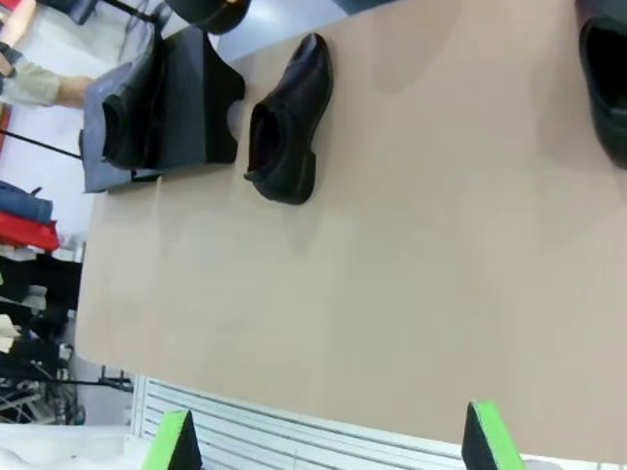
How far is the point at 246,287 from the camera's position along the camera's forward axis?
30.13 inches

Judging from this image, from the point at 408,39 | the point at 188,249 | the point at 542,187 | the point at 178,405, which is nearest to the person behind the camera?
the point at 542,187

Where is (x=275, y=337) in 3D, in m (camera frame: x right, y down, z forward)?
(-0.054, 0.144, 0.708)

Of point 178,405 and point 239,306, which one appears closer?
point 239,306

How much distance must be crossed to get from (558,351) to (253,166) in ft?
1.479

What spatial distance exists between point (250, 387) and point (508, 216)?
0.434 metres

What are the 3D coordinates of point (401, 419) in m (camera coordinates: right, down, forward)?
(0.102, 0.214, 0.559)

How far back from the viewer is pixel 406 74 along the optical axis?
66.3 cm

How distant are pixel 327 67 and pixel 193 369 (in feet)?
1.726

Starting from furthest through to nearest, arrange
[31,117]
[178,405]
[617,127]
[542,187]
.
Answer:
[31,117], [178,405], [542,187], [617,127]

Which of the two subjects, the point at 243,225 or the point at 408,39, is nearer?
the point at 408,39

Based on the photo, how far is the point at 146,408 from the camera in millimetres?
1094

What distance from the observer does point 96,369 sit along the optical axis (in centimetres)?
286.0

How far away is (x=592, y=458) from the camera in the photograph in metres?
0.415

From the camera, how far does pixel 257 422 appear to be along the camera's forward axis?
34.50 inches

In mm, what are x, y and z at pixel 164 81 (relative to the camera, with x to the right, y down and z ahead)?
(-267, -279, 861)

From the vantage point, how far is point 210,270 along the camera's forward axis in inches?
32.64

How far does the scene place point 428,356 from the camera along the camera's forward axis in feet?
1.831

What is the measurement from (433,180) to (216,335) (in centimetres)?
41.9

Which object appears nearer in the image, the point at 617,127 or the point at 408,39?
the point at 617,127

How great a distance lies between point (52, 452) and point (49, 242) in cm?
87.7

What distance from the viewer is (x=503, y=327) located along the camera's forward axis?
51.0cm

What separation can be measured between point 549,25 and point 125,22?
3773mm
